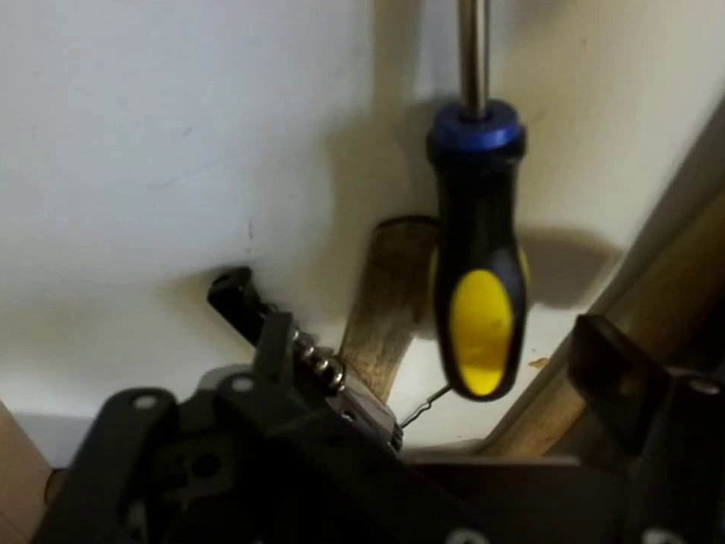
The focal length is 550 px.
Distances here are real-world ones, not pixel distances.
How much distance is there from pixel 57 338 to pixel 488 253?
0.181 meters

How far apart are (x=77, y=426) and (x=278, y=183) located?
201 millimetres

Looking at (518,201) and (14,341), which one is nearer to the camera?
(518,201)

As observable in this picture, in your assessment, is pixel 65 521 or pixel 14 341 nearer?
pixel 65 521

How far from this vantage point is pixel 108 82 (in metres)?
0.138

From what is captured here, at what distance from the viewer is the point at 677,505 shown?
0.257 ft

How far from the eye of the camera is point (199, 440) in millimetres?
110

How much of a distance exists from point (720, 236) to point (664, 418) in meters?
0.077

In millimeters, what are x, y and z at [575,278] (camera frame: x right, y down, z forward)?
(69, 2, 186)

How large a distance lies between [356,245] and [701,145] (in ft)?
0.318

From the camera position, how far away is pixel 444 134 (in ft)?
0.424

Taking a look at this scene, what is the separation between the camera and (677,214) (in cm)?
16.5

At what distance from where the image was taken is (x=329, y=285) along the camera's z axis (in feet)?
0.636

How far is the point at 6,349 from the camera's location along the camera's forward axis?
0.229m

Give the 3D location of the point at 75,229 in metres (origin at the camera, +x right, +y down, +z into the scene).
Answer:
(-0.094, -0.014, 0.177)

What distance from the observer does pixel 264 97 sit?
0.141 meters

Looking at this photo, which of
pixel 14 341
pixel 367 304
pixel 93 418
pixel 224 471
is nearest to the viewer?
pixel 224 471

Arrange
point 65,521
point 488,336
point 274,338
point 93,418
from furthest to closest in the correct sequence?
point 93,418 → point 488,336 → point 274,338 → point 65,521

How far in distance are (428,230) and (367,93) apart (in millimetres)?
47

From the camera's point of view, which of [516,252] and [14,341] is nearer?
[516,252]

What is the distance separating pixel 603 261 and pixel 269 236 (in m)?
0.106

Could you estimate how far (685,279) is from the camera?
167 millimetres

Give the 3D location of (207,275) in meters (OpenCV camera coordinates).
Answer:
(-0.055, 0.001, 0.191)
